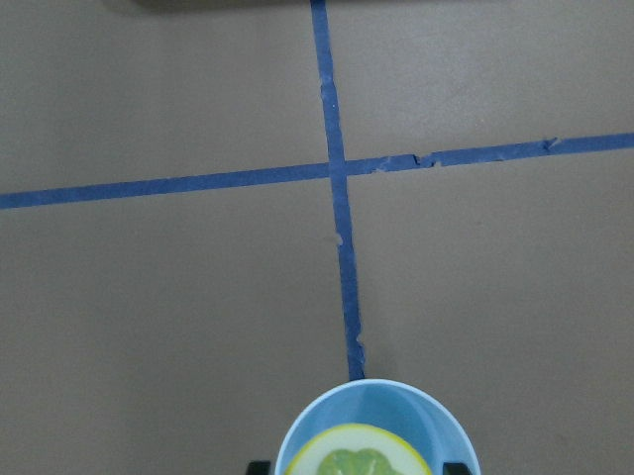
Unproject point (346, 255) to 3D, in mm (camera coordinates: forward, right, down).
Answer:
(271, 17, 12)

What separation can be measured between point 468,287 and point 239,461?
0.161 metres

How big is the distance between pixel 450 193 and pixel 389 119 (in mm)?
60

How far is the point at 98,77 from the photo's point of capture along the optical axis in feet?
0.987

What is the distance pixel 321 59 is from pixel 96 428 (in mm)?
260

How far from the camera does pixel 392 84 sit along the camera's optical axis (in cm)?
29.1

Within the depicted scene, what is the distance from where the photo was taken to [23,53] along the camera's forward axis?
1.007ft

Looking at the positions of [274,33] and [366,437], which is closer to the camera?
[366,437]

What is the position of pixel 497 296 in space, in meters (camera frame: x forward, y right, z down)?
(0.262, 0.103, 0.035)

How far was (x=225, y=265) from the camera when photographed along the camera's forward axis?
273mm

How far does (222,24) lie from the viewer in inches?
12.01

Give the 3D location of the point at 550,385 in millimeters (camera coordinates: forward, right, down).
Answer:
(252, 128, 82)

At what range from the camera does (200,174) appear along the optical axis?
28.4 cm

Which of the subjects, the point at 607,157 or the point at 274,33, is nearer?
the point at 607,157

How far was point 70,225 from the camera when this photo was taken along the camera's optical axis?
0.281m

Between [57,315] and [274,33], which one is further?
[274,33]

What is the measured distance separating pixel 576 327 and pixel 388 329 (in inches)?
4.13

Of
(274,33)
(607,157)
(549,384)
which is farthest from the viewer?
(274,33)

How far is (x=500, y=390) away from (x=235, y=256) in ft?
0.552

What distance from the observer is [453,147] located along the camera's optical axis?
0.923ft

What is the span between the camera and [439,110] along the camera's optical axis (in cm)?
28.6

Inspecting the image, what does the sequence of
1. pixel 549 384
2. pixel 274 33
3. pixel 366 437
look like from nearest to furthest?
pixel 366 437 < pixel 549 384 < pixel 274 33

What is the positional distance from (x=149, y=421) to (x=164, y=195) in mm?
132
